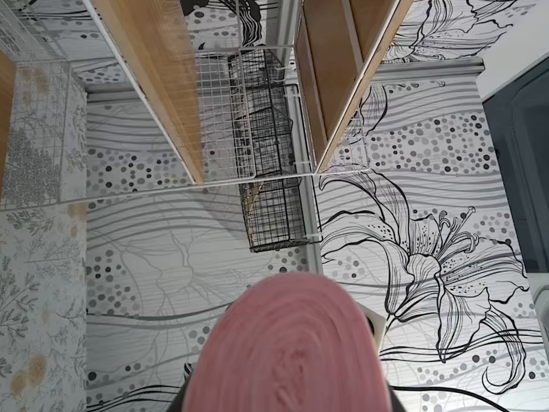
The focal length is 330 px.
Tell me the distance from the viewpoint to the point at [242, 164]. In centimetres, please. approximately 73.2 centimetres
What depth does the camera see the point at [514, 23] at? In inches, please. approximately 27.5 inches
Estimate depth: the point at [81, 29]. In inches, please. approximately 22.4 inches
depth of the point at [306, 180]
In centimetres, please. approximately 72.8 centimetres
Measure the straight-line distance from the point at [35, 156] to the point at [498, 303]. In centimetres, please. approximately 93.0 centimetres
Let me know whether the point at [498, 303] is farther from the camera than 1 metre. nope
